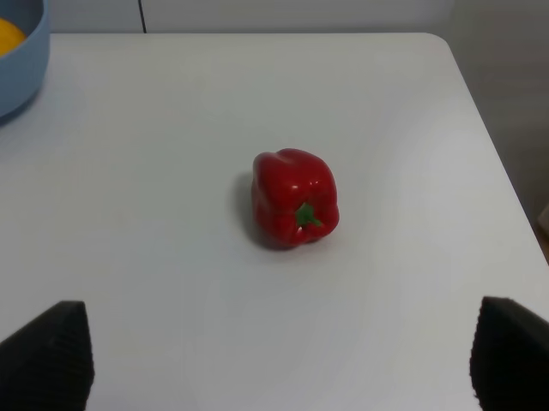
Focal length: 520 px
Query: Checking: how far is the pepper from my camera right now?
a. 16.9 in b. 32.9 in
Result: a
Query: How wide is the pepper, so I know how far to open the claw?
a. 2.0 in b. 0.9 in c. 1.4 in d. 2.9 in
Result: d
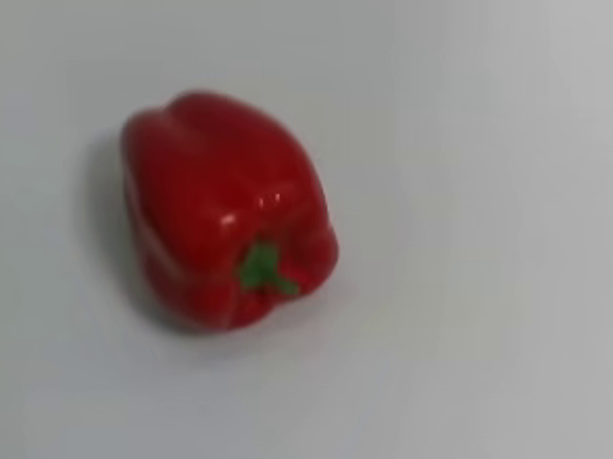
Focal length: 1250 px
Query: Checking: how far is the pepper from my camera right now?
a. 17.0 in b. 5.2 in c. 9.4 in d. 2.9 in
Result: a
